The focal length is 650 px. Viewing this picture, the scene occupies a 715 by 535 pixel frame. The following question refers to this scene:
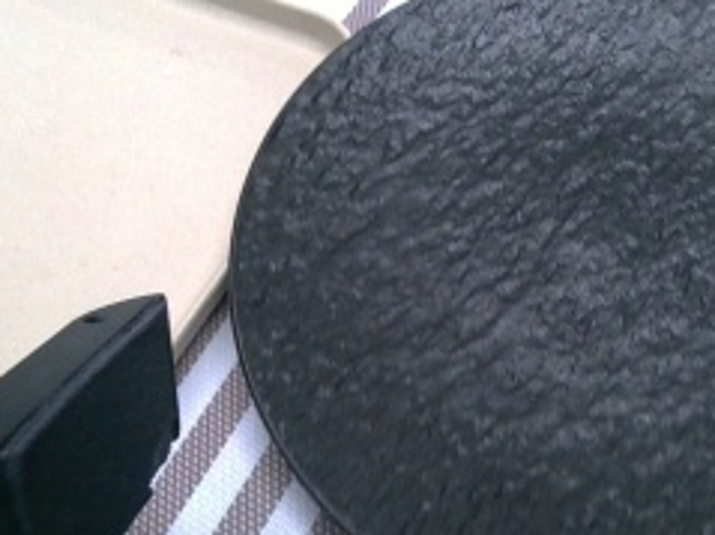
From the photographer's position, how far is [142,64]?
0.259 meters

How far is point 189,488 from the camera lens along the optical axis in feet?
0.593

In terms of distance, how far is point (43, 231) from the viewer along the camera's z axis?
22.8 cm

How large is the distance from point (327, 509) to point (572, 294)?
0.290 ft

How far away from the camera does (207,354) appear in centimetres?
19.9

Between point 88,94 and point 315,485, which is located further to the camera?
point 88,94

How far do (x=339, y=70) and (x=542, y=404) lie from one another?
0.124 m

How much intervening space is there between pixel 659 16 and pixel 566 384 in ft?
0.429

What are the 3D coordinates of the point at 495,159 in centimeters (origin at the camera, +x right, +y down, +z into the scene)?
(4.4, -3.4, 20.3)

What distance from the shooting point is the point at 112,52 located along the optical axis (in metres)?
0.265

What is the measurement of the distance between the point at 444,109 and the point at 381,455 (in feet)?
0.372

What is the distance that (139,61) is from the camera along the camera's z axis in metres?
0.260

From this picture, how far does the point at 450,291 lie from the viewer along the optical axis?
183 mm

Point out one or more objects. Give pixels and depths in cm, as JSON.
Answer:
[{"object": "black textured plate", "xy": [608, 297], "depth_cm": 17.7}]

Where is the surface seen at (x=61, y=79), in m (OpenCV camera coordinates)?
(-0.114, -0.073, 0.262)

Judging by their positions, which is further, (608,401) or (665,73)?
(665,73)

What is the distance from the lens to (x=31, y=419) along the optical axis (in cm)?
6.5
